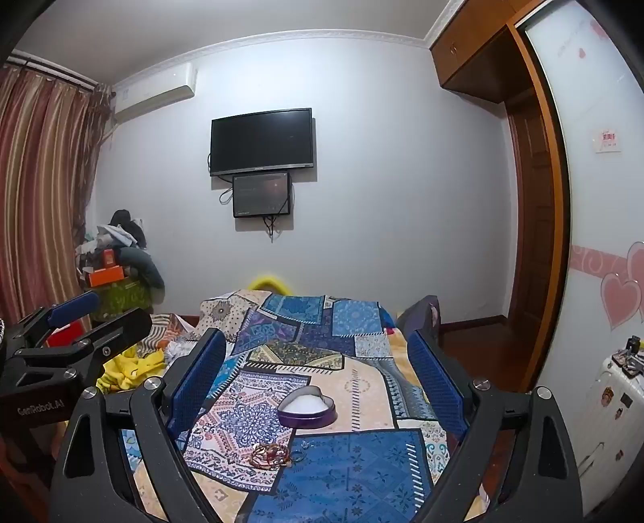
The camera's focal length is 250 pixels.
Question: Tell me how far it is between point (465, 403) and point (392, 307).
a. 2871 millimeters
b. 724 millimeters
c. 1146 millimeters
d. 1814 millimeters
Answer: d

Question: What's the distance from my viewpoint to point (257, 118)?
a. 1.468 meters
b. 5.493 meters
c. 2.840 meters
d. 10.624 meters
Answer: a

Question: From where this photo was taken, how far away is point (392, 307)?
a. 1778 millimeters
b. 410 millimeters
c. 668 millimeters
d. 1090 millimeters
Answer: a

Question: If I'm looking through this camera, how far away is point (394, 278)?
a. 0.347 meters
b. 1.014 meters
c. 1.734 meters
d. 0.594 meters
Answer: c

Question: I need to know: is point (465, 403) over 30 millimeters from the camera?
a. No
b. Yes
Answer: b

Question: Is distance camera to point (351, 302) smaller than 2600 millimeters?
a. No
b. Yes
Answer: b

